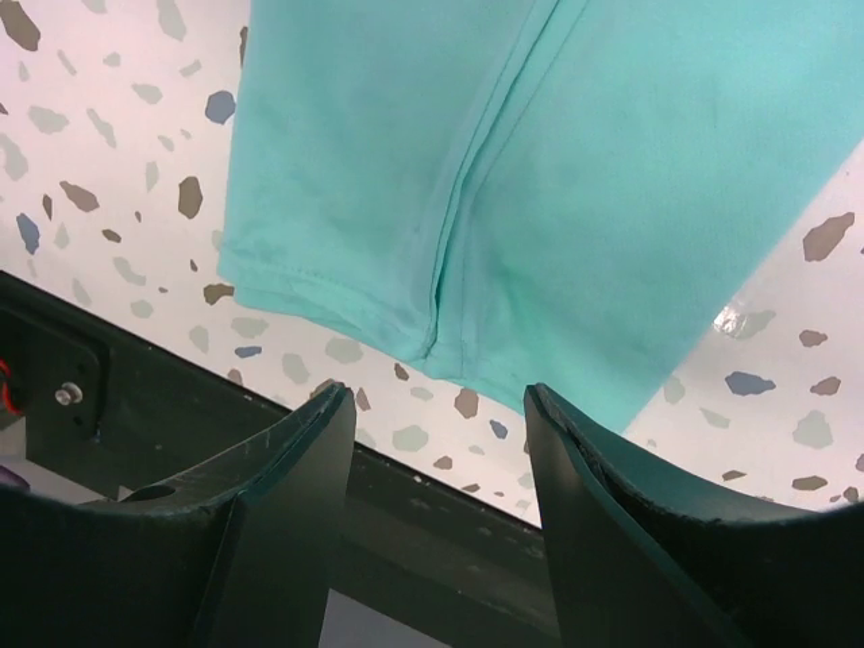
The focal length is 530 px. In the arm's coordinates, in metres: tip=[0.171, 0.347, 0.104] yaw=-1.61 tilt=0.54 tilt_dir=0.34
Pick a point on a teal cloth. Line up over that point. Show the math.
Teal cloth: pixel (515, 195)
Where the gripper would land: (475, 319)
Error right in the picture ≈ 0.011 m
Error up in the picture ≈ 0.044 m
Picture right, in the arm's axes = (cos(yaw), sin(yaw)) = (cos(-1.61), sin(-1.61)) = (-0.039, -0.999)
Picture up, in the arm's axes = (-sin(yaw), cos(yaw)) = (0.999, -0.039)
Move = error right × picture right + error up × picture up = 0.011 × (-0.039, -0.999) + 0.044 × (0.999, -0.039) = (0.044, -0.013) m
Goal = tip + move = (0.171, 0.347) + (0.044, -0.013) = (0.215, 0.334) m
Length of the move = √(0.044² + (-0.013)²) = 0.046 m
Lined up before moving (within 0.02 m)? 0.046 ≥ 0.02, so no
